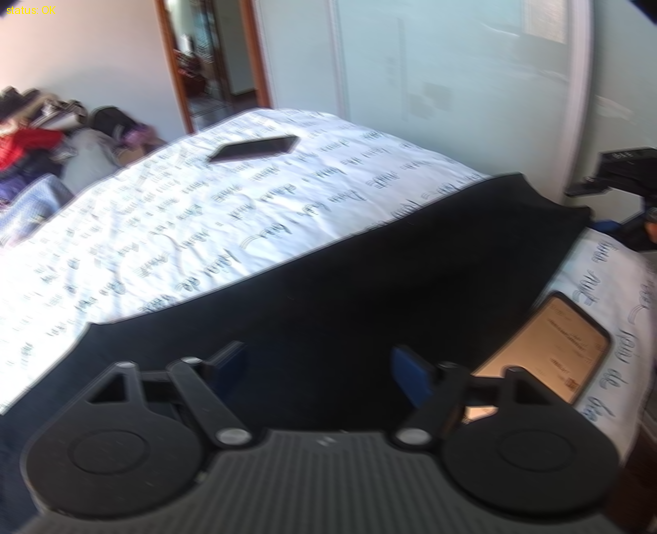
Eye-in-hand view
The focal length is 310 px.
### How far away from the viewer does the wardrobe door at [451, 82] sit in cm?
about 54.6 cm

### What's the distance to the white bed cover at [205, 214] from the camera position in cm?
about 36.2 cm

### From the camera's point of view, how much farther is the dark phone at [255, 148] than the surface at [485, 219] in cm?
about 21.8 cm

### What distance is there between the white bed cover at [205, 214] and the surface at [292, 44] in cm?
about 110.7 cm

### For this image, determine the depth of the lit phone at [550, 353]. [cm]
about 17.0 cm

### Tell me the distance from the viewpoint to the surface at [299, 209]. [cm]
about 33.3 cm

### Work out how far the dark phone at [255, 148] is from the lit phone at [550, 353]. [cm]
about 51.6 cm

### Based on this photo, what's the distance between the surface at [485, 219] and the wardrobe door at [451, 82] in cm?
about 47.8 cm

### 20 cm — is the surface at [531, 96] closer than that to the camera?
nope

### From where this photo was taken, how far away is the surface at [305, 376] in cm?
about 18.2 cm

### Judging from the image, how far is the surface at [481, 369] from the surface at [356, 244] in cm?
about 14.6 cm

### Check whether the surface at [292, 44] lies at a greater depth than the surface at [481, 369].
yep

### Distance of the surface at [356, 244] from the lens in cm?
about 26.3 cm

